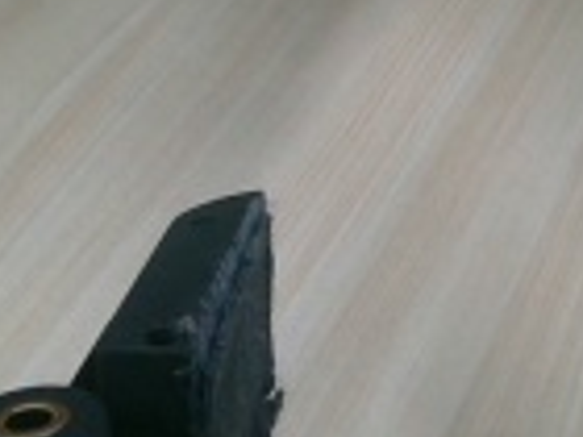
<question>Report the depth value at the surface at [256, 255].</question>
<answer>9.9 cm</answer>
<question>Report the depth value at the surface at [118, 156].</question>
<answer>21.6 cm</answer>
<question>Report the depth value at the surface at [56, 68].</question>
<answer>23.5 cm</answer>
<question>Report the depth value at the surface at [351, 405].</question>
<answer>17.5 cm</answer>
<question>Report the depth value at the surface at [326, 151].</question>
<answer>21.4 cm</answer>
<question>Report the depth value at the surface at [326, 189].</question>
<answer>20.7 cm</answer>
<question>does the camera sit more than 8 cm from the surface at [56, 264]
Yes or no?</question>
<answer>yes</answer>
